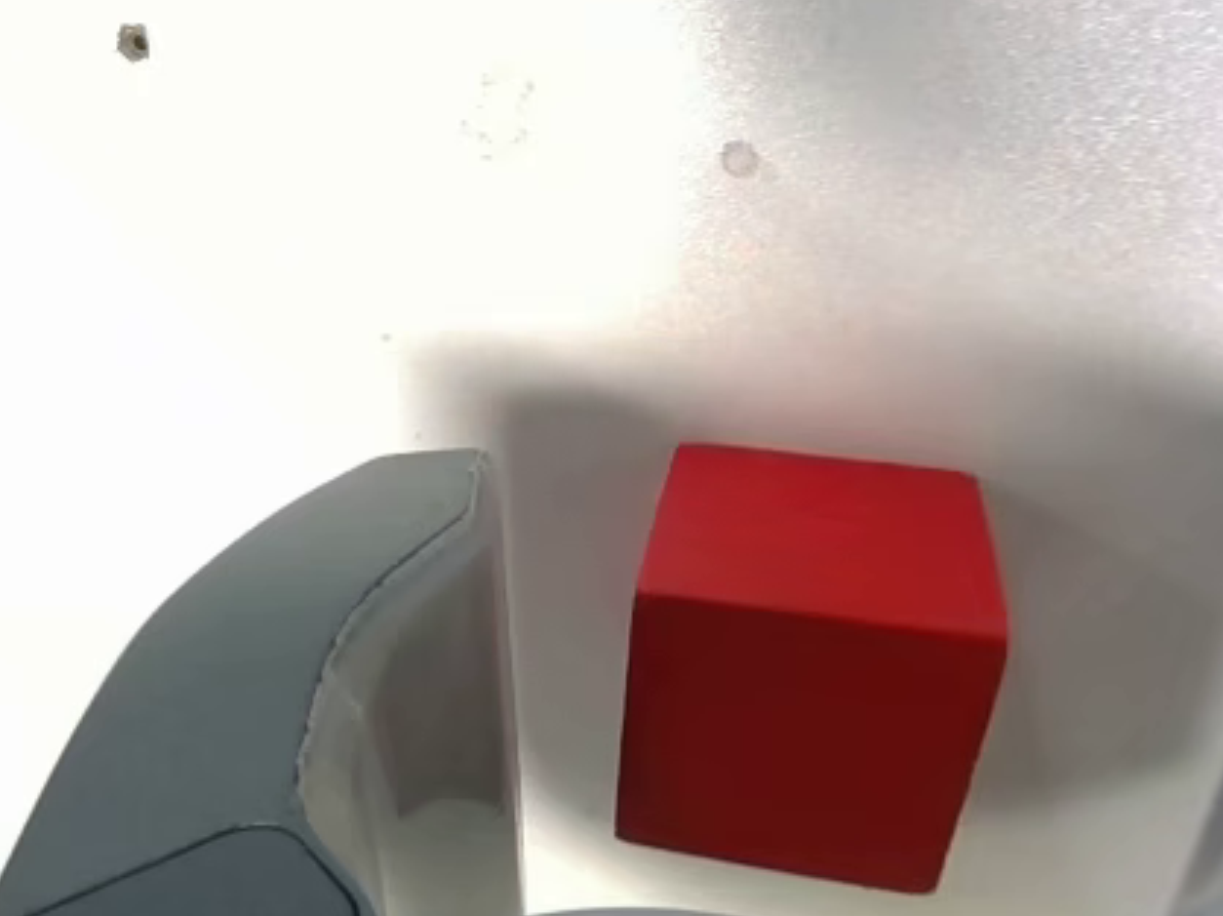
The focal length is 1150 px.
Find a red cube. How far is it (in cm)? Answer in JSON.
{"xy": [820, 601], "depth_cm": 12.1}
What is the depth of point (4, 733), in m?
0.233
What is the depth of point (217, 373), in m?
0.174
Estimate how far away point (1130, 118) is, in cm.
12.5
